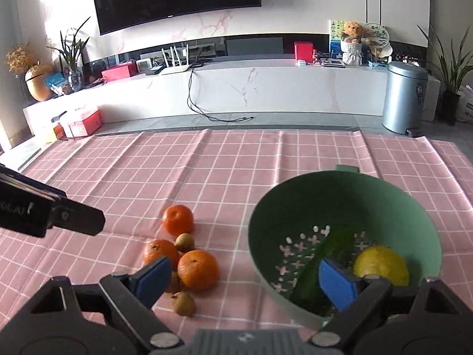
Going straight to the orange at pixel [198, 270] from the green colander, does the wrist move toward the image's right or left side? Format: JSON
Answer: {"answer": "left"}
Sweeping a sheet leftward across the whole view, which ends up covered first: the green colander or the small tan round fruit at pixel [184, 304]? Format: JSON
Answer: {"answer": "the green colander"}
